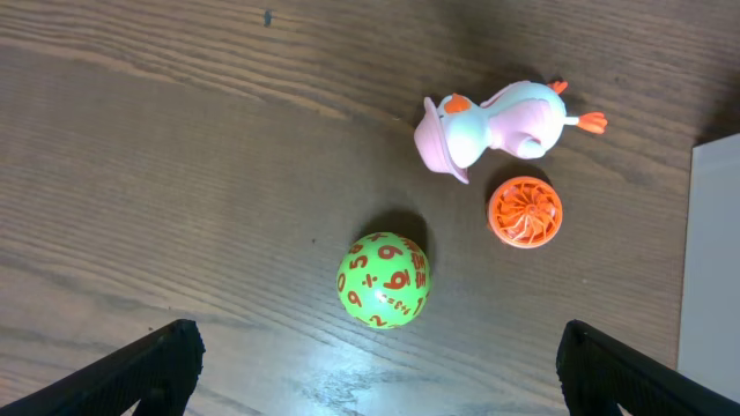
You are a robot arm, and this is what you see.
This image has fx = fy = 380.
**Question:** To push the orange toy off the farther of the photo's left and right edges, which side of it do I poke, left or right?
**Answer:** Right

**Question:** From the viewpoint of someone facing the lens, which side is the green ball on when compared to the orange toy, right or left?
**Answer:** Right

